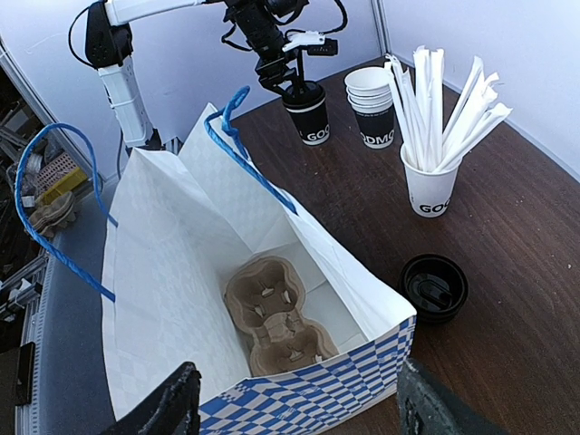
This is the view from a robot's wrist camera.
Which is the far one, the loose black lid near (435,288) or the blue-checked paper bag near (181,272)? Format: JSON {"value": "loose black lid"}
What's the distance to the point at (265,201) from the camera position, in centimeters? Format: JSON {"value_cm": 36.7}
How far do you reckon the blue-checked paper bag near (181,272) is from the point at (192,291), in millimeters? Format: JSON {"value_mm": 23}
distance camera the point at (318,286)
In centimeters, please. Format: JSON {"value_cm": 43.9}
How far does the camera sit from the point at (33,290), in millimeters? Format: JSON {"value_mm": 606}
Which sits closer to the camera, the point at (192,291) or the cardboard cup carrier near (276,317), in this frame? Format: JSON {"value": "point at (192,291)"}
